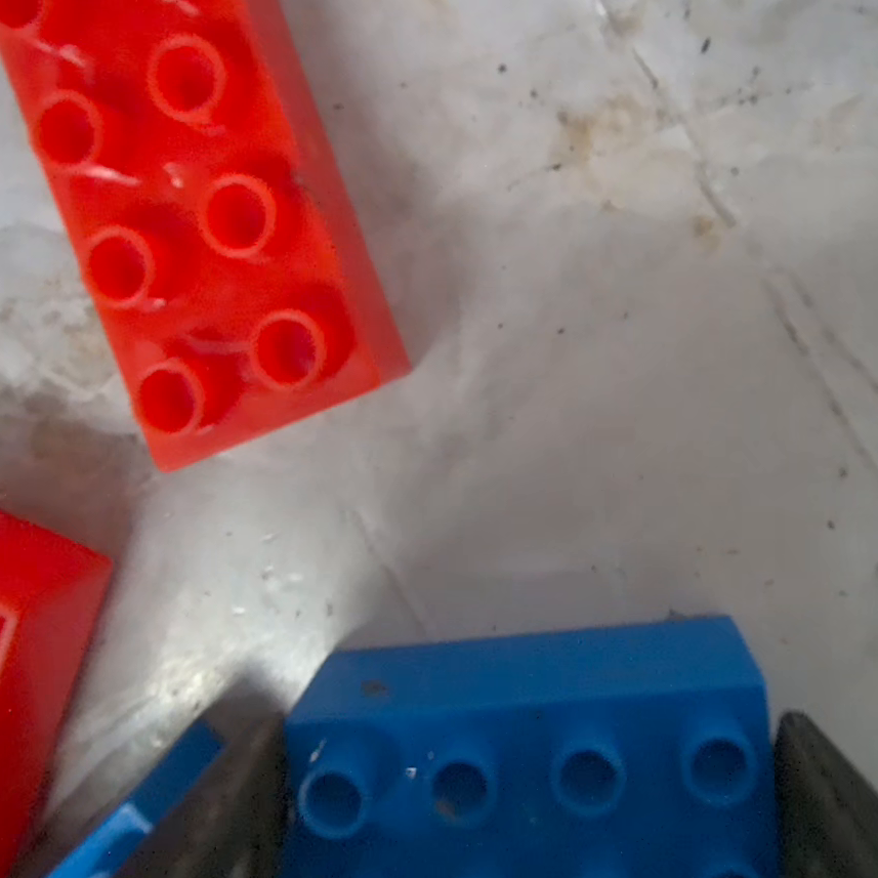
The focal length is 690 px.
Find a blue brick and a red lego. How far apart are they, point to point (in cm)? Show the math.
Blue brick: pixel (535, 783), depth ≈ 8.5 cm
Red lego: pixel (138, 23), depth ≈ 8.7 cm
Difference in the image plane ≈ 10.2 cm
Depth difference = 8.7 − 8.5 = 0.2 cm
Total distance = √(difference in the image plane² + depth difference²) = √(10.2² + 0.2²) = 10.2 cm
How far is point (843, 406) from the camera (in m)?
0.103
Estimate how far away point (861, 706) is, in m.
0.106
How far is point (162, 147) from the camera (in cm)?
8.8
